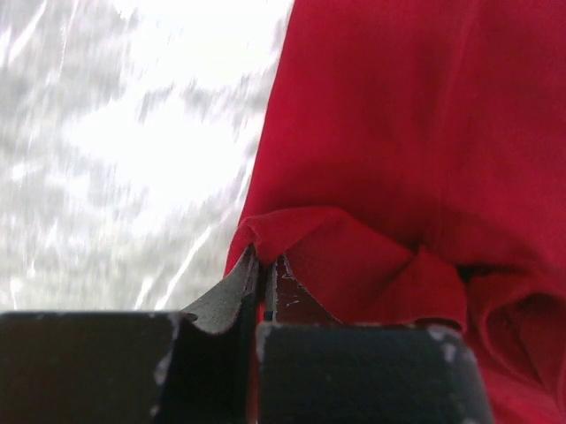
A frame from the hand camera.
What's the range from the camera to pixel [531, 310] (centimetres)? 16.7cm
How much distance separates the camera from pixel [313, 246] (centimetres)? 15.5cm
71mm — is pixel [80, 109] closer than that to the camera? no
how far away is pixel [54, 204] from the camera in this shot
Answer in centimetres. 18.4cm
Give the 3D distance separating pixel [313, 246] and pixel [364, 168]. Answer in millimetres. 44mm
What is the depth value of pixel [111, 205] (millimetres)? 183mm
